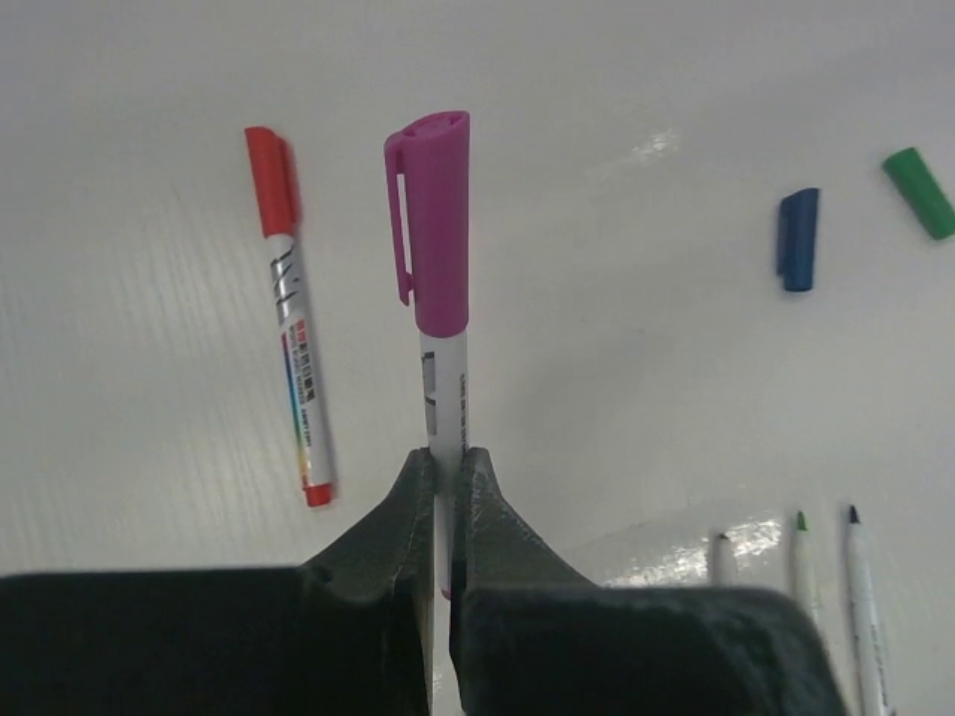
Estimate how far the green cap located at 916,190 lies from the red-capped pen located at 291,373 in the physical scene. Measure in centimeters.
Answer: approximately 26.5 centimeters
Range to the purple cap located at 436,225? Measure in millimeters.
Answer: approximately 102 millimeters
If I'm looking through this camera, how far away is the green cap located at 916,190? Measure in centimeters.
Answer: approximately 24.0 centimeters
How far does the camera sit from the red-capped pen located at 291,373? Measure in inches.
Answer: approximately 8.3 inches
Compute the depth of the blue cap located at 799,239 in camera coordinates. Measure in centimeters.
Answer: approximately 23.3 centimeters
